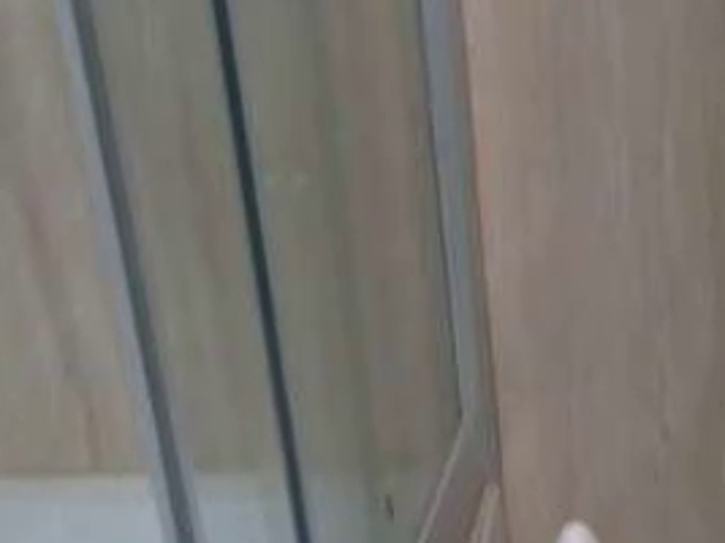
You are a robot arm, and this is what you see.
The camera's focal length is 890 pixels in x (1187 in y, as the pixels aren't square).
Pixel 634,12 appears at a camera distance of 73.3 centimetres.
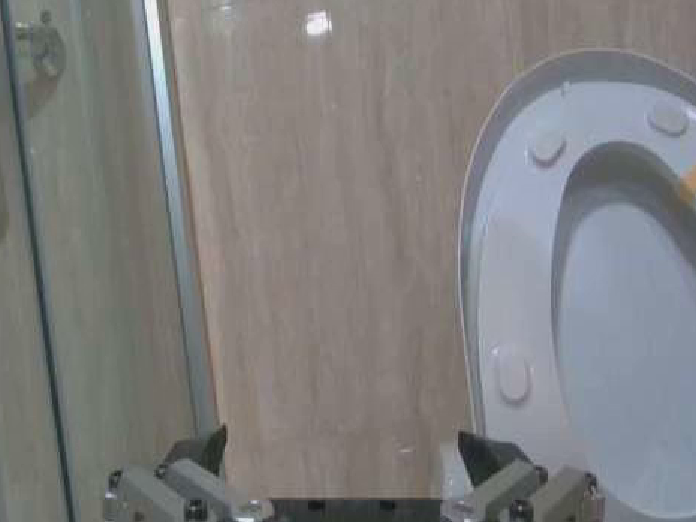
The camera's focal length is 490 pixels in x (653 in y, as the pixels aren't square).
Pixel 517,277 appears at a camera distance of 53.3 centimetres.
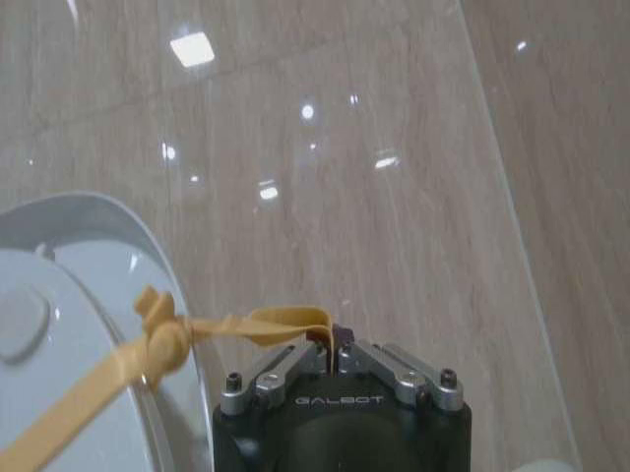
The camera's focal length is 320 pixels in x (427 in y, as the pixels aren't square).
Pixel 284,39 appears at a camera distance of 70.8 centimetres.
